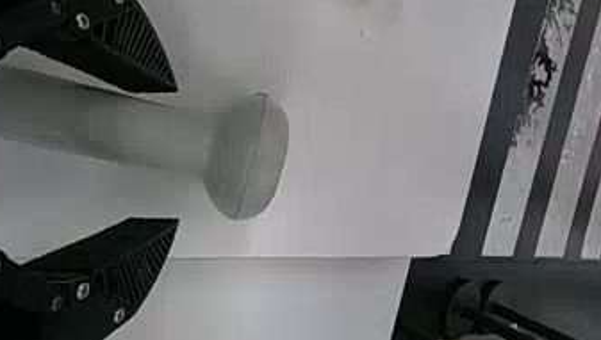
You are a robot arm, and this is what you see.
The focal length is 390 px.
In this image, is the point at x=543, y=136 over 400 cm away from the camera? no
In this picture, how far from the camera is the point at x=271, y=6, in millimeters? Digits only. 245
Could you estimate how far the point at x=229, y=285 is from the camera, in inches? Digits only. 12.6
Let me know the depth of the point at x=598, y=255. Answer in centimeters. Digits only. 346.2
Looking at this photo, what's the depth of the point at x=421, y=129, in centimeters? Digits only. 36.1
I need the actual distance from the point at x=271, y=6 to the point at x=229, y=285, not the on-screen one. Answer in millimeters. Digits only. 217
